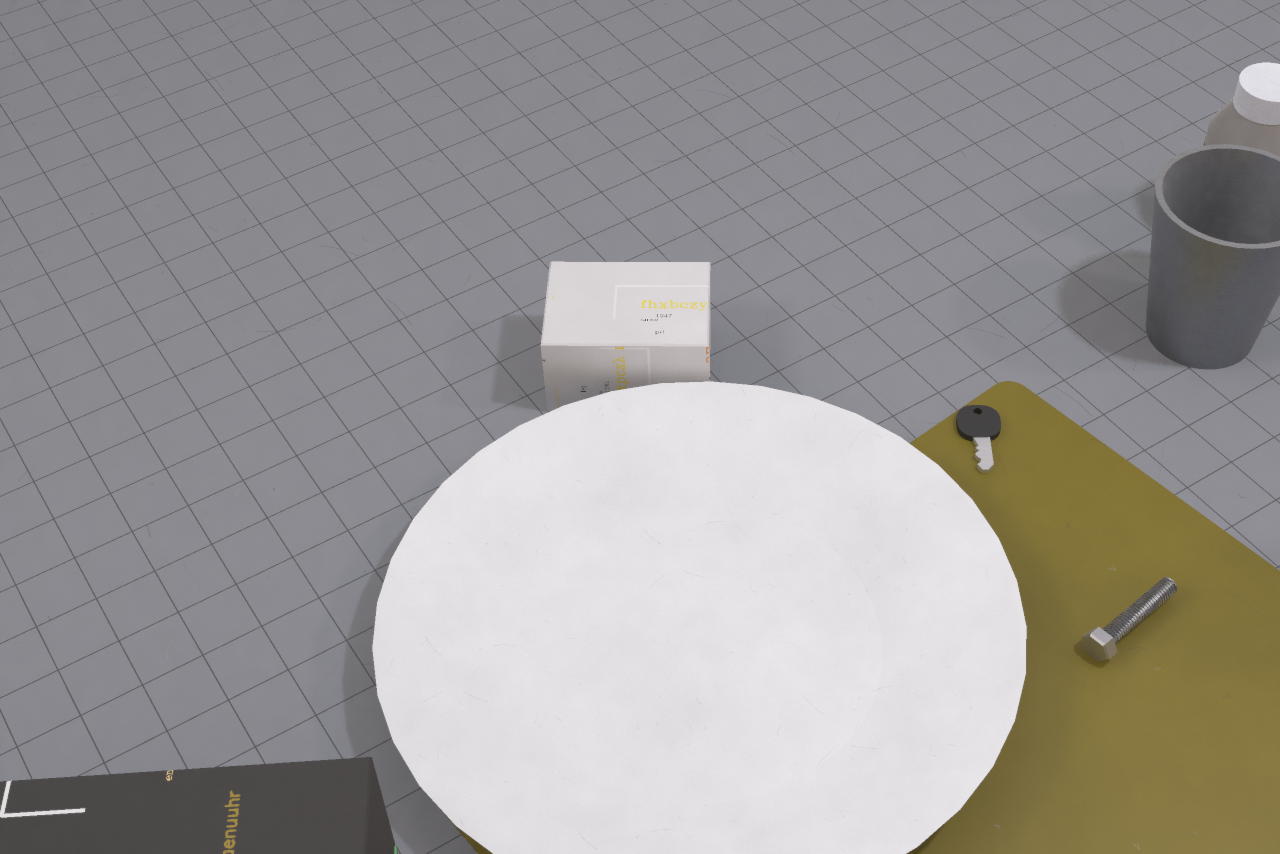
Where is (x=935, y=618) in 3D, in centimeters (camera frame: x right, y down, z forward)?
(11.9, 7.7, 70.6)

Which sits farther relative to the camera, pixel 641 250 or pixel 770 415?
pixel 641 250

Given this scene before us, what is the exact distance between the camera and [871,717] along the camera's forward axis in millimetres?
682

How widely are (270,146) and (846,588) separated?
1.384 feet

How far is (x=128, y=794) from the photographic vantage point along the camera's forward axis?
56.2 cm

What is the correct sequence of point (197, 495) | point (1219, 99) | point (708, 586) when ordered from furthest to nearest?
point (1219, 99), point (197, 495), point (708, 586)

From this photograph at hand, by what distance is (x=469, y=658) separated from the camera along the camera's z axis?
70.2 cm

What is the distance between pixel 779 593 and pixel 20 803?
309 mm

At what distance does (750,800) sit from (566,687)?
8.8 cm

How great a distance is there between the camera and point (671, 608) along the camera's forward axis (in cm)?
72.2

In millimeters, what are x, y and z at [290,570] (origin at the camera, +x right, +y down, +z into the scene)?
(-149, 61, 748)

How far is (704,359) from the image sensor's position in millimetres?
777

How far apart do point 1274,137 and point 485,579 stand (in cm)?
41.4

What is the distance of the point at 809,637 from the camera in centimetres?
71.0

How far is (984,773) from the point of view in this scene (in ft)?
2.110

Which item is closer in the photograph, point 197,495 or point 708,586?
point 708,586

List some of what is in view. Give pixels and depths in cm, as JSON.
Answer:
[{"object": "key", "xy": [979, 431], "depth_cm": 78.4}, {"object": "box", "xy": [624, 327], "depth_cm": 78.0}]

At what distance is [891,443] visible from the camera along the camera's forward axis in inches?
29.76
